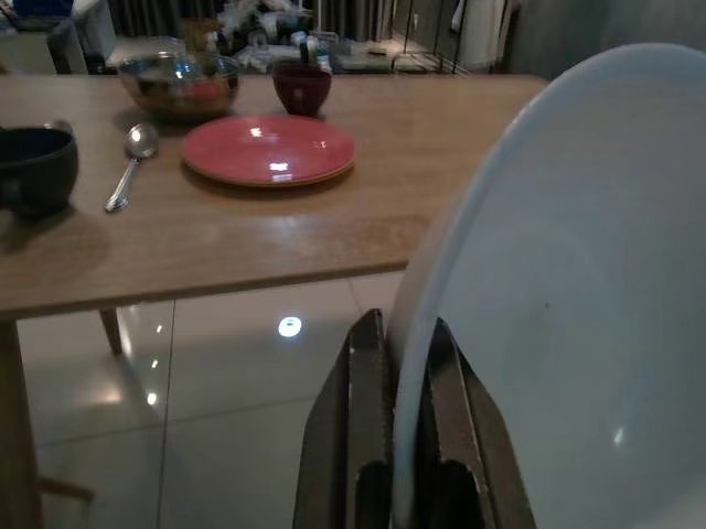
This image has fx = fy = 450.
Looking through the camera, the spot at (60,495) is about 853 millimetres away.
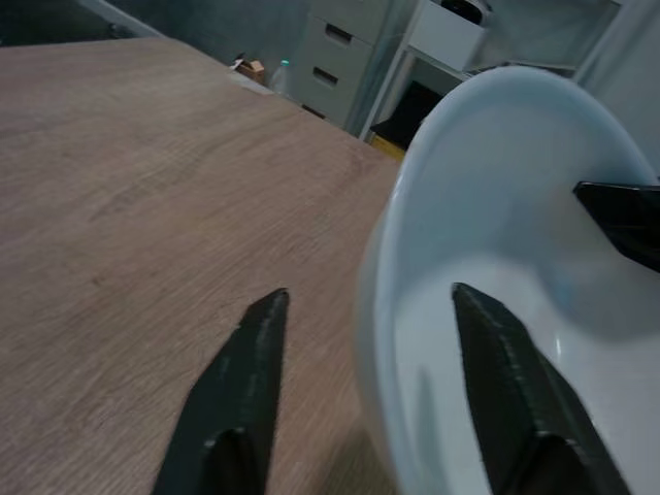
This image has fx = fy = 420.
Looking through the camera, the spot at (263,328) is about 87 millimetres away.
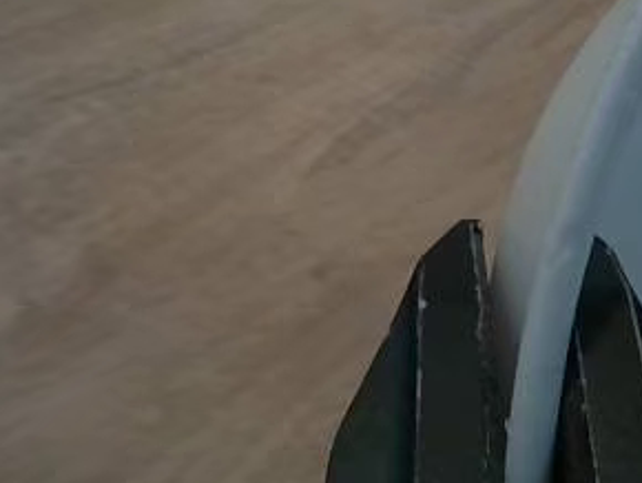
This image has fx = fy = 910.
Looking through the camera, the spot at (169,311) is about 305 millimetres away.
